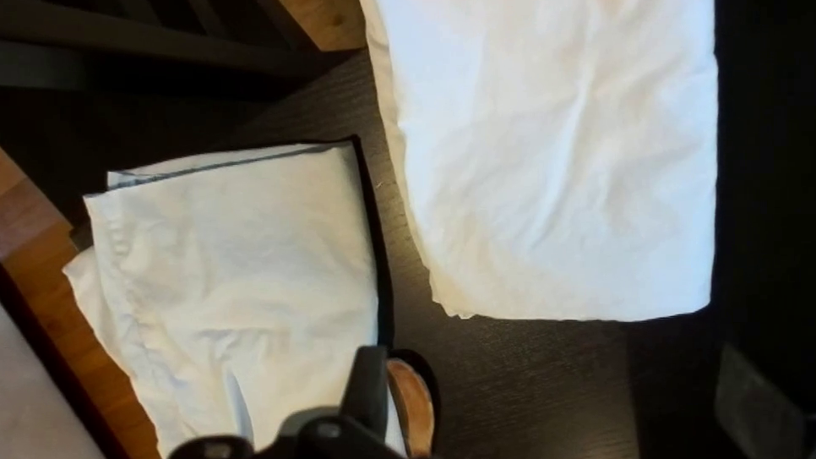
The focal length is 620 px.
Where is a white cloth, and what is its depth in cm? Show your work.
Pixel: (563, 161)
Edge pixels: (389, 153), (716, 153)
Size in pixels = 716 - 389 = 327 px
Real size ≈ 18.4 cm
Distance from the camera = focal length * real size / size in pixels = 620 * 18.4 / 327 = 34.9 cm
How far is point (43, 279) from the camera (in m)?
1.66
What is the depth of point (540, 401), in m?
0.48
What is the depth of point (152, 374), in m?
0.53
